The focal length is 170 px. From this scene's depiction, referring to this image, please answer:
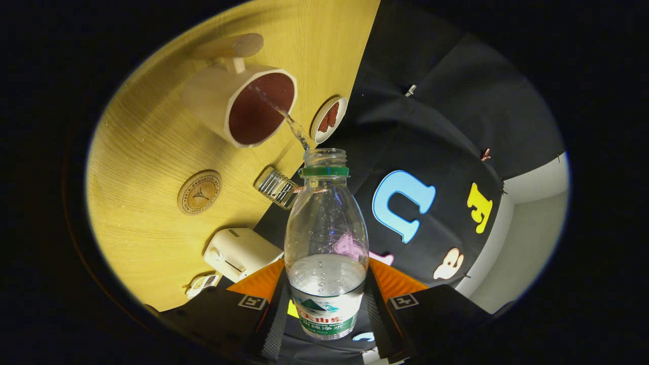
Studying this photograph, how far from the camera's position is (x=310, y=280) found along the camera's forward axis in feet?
0.310

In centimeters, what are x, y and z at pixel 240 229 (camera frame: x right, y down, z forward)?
(-21.8, 11.4, 35.6)

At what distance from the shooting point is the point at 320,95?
39.7 centimetres

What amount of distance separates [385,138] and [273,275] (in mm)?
795

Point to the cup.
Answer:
(238, 104)

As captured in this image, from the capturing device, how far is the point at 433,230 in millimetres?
677

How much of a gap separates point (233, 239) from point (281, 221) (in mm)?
334

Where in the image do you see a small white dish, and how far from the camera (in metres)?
(328,119), 0.537 metres

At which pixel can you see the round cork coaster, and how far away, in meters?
(199, 192), 0.196 meters

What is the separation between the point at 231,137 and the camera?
0.313 ft

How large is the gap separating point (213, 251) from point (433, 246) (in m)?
0.890

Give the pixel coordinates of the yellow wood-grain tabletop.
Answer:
(152, 152)

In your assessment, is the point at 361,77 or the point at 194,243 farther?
the point at 361,77

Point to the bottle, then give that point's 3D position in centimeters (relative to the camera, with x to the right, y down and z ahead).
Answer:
(326, 238), at (-0.2, 3.4, 9.7)

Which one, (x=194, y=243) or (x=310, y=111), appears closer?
(x=194, y=243)

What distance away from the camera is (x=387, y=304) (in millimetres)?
67

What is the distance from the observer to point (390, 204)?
67.7cm

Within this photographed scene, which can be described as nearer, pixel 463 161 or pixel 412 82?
pixel 412 82

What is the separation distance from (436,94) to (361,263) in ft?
3.287

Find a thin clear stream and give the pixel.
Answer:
[294, 129]

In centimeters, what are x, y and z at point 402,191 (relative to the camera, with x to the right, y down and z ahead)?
(32.6, 1.5, 69.0)

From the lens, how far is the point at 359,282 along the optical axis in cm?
9.8

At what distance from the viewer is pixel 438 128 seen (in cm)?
75.7
